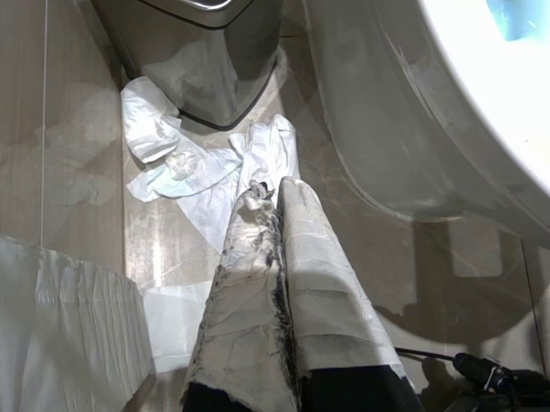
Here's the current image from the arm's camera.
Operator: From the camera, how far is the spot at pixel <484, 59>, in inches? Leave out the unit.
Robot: 9.5
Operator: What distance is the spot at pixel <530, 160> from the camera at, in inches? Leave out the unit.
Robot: 9.0
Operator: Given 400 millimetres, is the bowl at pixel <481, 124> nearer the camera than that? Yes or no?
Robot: yes
